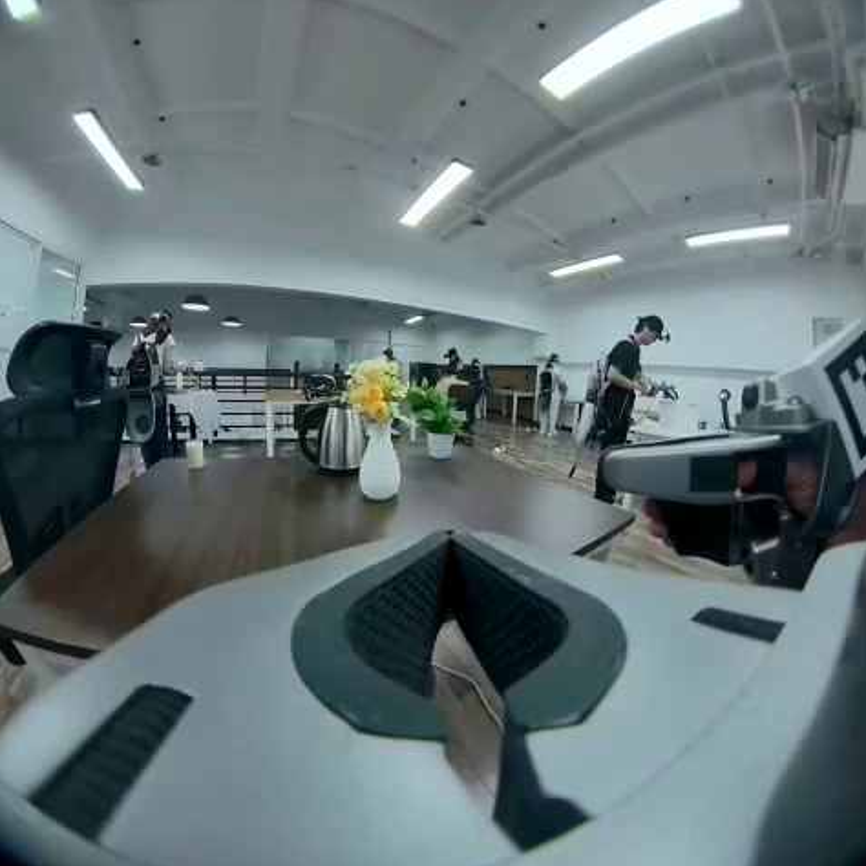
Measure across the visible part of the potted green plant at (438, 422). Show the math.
True size ≈ 26.9 cm
Opposite edges: (422, 386), (451, 451)
Size in the image = √((451 − 422)² + (451 − 386)²) = 71 px
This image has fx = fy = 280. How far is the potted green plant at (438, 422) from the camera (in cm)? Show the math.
Depth = focal length × true size / size in the image = 280 × 26.9 / 71 = 106.1 cm
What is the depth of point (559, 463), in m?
3.434
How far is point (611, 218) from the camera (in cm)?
304.2
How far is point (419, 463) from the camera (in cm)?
96.5
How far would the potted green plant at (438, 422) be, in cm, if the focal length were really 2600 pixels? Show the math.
Depth = focal length × true size / size in the image = 2600 × 26.9 / 71 = 985.1 cm
